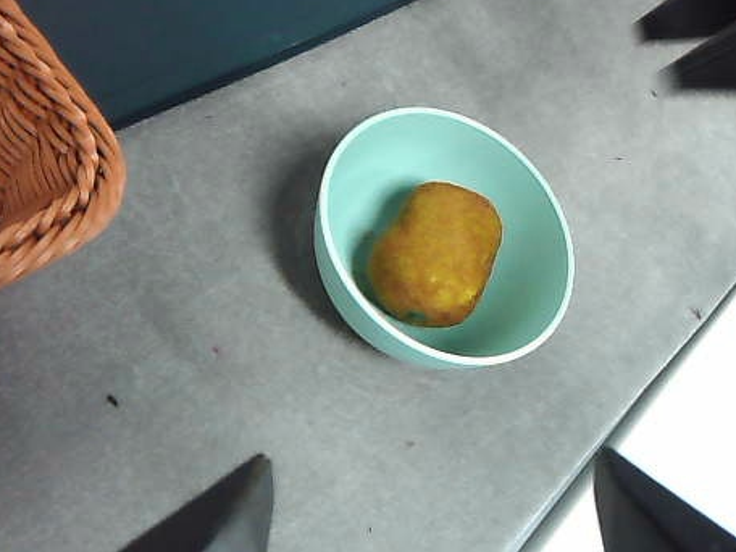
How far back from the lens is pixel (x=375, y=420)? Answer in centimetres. 32.1 centimetres, roughly.
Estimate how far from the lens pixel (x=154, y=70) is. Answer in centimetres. 34.6 centimetres or so.
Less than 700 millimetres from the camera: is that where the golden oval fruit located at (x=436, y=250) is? Yep
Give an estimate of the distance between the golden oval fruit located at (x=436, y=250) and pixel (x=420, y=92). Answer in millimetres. It comes to 132 millimetres.
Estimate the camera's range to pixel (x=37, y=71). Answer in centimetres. It's about 26.0 centimetres away.
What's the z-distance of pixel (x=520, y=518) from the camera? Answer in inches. I'd estimate 12.8 inches.
